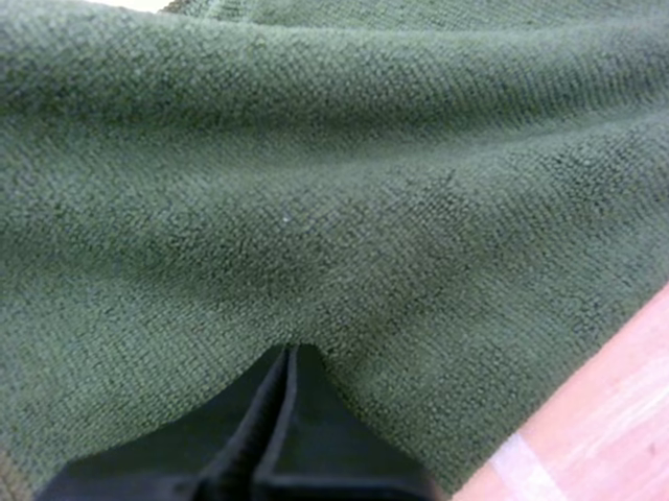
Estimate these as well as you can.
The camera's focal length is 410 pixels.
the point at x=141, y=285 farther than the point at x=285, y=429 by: 6cm
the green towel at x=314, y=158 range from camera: 13cm
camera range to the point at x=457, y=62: 12cm
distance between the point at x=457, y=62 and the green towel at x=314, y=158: 5cm
